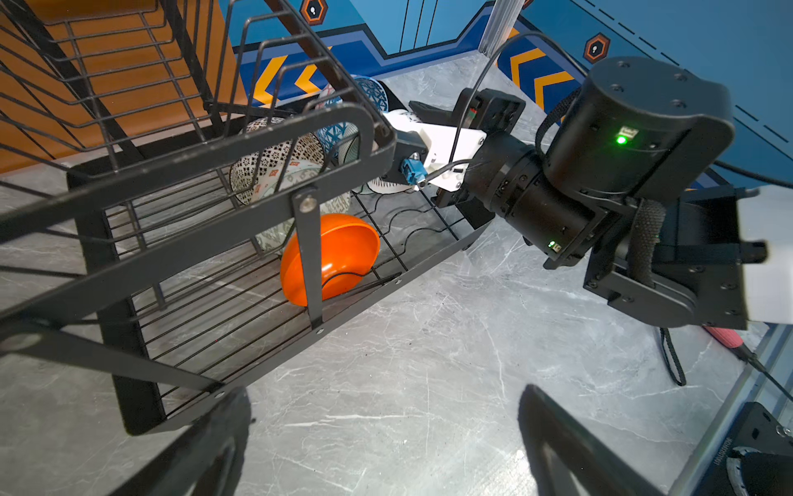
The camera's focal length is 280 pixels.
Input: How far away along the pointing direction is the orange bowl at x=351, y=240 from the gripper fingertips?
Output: I'd say 8.5 in.
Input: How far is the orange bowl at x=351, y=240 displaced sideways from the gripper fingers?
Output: That's 1.4 in to the left.
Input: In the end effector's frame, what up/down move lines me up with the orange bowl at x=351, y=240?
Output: Shift 1.9 in down.
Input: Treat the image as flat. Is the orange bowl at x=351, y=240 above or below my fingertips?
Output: The orange bowl at x=351, y=240 appears above the fingertips in the image.
